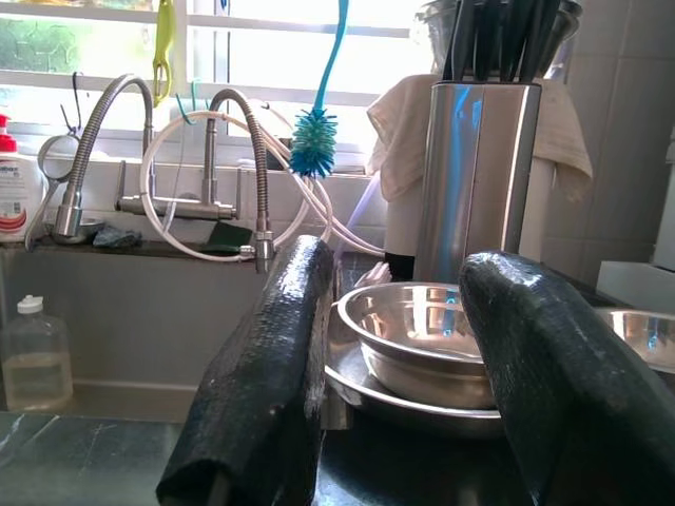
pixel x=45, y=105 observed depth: 0.683 meters.
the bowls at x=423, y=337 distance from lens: 0.313 meters.
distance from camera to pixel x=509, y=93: 0.415 meters.
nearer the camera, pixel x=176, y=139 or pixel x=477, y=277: Pixel x=477, y=277.
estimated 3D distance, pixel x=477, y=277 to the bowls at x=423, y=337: 0.234 meters.
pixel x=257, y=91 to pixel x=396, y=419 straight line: 0.580 meters.
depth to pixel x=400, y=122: 0.527 meters.
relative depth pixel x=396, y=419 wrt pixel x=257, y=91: -0.449 meters.
